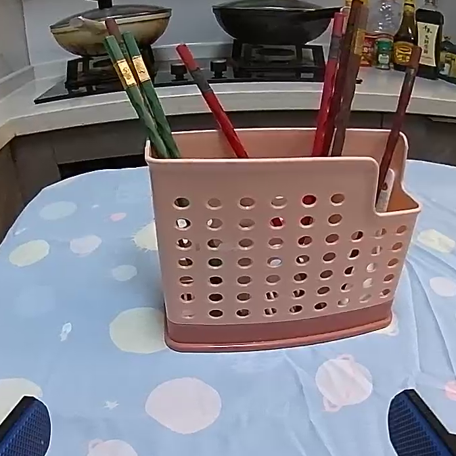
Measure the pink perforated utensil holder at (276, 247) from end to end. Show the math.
Real span: about 16.0 cm
Edge pixels: (278, 128), (298, 345)
Span in the image = sqrt((298 - 278)^2 + (345 - 128)^2) = 218 px
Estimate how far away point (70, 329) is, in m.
0.324
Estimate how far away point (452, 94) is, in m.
0.874
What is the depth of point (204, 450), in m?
0.238
